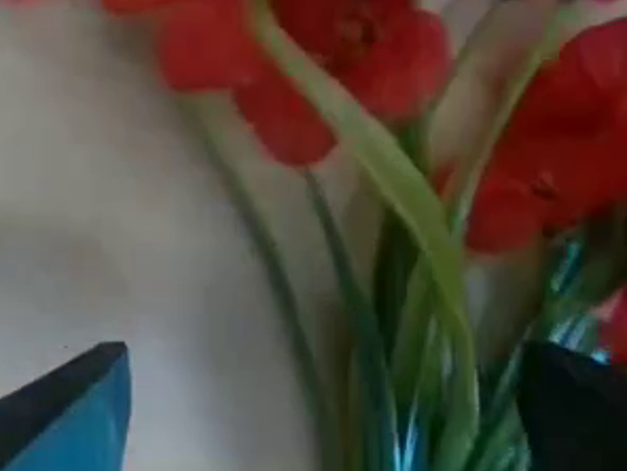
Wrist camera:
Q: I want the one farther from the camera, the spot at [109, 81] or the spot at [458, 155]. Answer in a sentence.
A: Of the spot at [109, 81] and the spot at [458, 155], the one with the larger depth is the spot at [458, 155].
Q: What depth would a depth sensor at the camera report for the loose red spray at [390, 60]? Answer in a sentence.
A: Seen from the camera, the loose red spray at [390, 60] lies at a depth of 104 millimetres.
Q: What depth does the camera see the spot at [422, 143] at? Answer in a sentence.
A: Along the camera's viewing axis, the spot at [422, 143] is 116 millimetres out.
